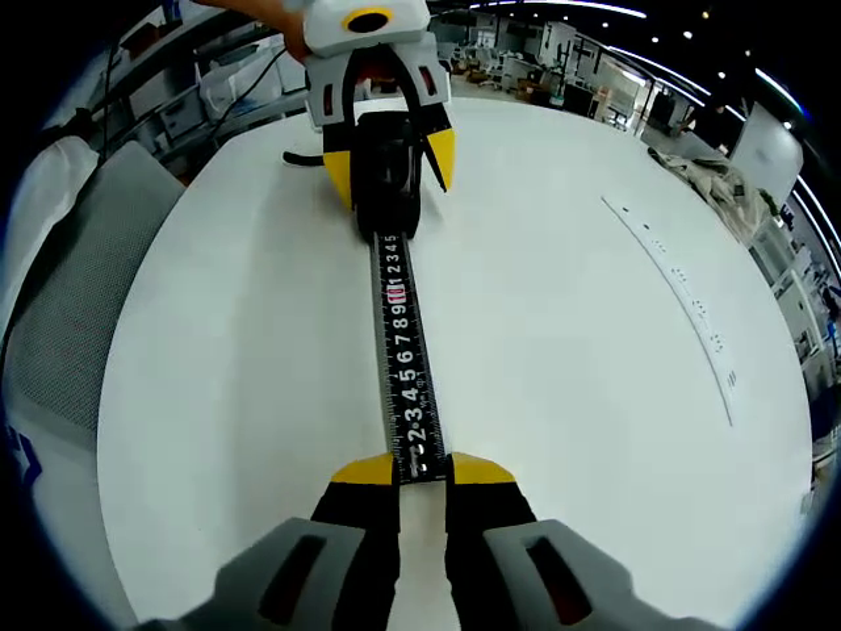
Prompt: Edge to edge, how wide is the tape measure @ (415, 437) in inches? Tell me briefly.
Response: Around 1.0 in across.

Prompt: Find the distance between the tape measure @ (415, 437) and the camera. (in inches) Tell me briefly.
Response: Roughly 4.7 in from the viewpoint.

